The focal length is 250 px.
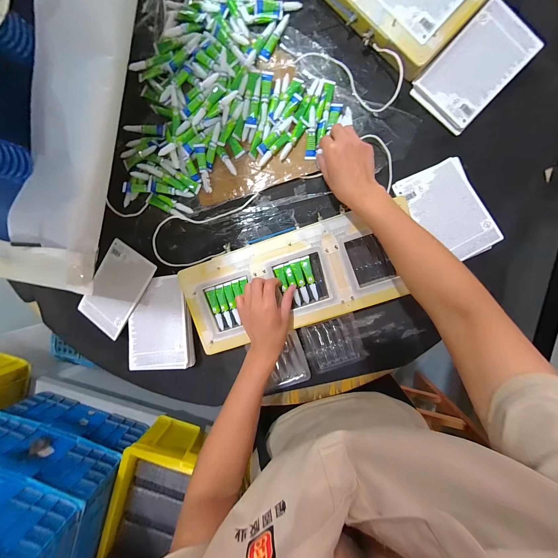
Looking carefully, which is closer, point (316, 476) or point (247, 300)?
point (316, 476)

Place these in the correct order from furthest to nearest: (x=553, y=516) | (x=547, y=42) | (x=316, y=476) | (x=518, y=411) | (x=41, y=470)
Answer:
(x=41, y=470)
(x=547, y=42)
(x=316, y=476)
(x=518, y=411)
(x=553, y=516)

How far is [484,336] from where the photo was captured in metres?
0.28

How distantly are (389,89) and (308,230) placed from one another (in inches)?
11.41

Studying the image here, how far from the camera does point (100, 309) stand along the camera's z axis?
499 mm

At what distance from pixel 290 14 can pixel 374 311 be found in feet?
1.81

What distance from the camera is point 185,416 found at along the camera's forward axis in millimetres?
800

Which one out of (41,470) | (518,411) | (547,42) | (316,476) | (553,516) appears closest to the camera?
(553,516)

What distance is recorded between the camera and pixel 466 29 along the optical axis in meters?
0.41

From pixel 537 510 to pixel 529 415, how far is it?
0.07 meters

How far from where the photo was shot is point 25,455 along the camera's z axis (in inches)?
22.25

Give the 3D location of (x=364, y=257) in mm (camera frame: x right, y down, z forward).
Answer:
(154, -39, 452)

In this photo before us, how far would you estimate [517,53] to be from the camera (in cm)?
41.1

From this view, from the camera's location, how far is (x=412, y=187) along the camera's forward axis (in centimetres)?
45.4

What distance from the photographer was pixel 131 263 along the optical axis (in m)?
0.49

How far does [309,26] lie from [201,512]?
29.94 inches

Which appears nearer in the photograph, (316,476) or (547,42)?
(316,476)

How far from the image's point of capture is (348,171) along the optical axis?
1.187 ft

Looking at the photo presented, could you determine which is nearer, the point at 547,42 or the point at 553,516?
the point at 553,516

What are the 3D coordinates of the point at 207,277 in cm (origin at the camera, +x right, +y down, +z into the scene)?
(-13.2, -0.2, 46.4)

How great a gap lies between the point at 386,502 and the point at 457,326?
0.664ft

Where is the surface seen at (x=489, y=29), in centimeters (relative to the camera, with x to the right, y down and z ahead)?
(34.3, -40.5, 40.9)

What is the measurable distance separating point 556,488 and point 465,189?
43.1cm
